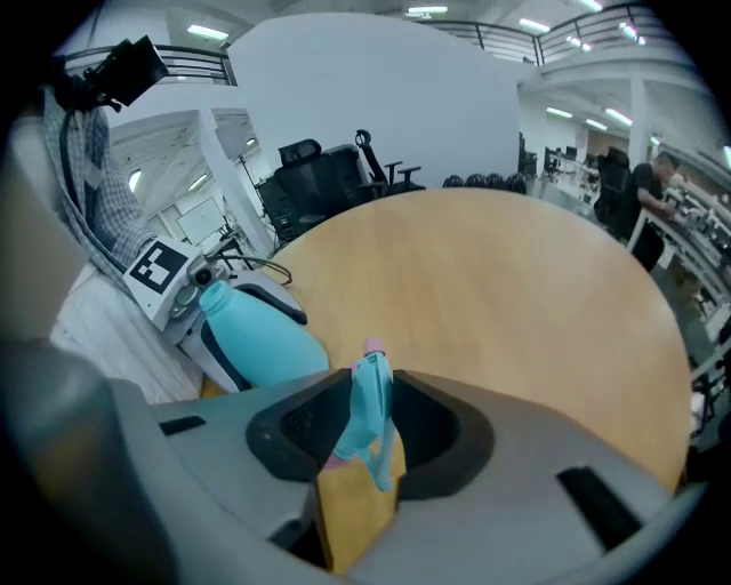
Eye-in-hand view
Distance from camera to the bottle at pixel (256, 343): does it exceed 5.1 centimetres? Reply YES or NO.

YES.

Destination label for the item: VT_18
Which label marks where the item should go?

VT_18

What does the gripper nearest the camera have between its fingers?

It is holding a small light blue plastic item with a bit of pink on it.

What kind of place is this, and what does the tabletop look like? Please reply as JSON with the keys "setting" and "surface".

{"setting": "open indoor workspace", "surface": "round light wood-coloured table"}

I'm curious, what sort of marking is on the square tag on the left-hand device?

A black-and-white square marker pattern

